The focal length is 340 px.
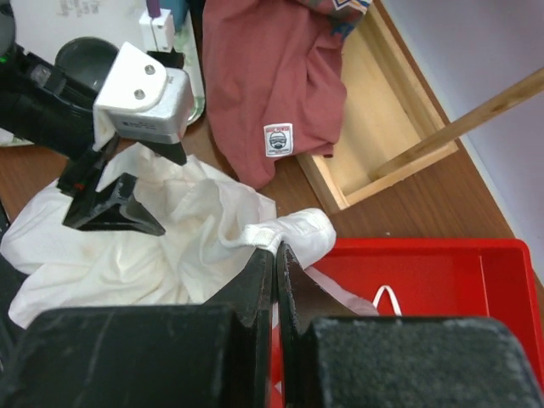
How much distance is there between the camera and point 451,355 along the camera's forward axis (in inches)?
1.21

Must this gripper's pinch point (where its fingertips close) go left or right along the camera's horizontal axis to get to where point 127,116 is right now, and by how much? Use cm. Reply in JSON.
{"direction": "left", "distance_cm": 8.6}

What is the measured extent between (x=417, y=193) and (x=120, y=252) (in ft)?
1.523

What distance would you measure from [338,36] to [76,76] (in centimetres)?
35.0

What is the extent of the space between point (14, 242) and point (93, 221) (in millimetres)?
198

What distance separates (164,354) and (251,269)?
76 mm

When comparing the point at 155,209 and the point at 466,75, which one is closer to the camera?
the point at 155,209

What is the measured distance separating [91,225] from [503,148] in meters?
0.643

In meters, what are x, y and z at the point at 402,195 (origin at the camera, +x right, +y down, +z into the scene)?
(0.207, -0.024, 0.559)

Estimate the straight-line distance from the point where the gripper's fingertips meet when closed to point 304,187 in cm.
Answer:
38.1

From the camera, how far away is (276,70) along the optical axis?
0.430 meters

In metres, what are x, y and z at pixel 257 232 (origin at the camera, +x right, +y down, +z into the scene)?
(-0.009, 0.010, 0.137)

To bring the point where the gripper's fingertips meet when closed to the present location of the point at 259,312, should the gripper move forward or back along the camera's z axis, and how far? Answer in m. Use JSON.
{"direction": "back", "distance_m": 0.075}

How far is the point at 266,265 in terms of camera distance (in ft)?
0.366

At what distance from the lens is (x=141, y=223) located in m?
0.292

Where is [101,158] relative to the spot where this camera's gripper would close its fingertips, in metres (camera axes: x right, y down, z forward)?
(-0.128, -0.055, 0.092)

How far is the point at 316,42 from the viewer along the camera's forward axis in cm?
46.1

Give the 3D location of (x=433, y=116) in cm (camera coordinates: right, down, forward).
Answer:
(25.4, -15.3, 54.5)

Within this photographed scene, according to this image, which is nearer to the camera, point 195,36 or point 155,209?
point 155,209

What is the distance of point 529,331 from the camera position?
1.576 ft

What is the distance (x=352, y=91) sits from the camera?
22.49 inches

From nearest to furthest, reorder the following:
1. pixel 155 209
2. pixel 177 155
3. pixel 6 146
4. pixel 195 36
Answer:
1. pixel 177 155
2. pixel 155 209
3. pixel 6 146
4. pixel 195 36

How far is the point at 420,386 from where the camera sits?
29mm

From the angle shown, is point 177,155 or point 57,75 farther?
point 177,155

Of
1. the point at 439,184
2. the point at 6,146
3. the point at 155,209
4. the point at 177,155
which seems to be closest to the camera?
the point at 177,155

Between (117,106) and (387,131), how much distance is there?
47.7 cm

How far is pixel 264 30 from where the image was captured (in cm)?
42.9
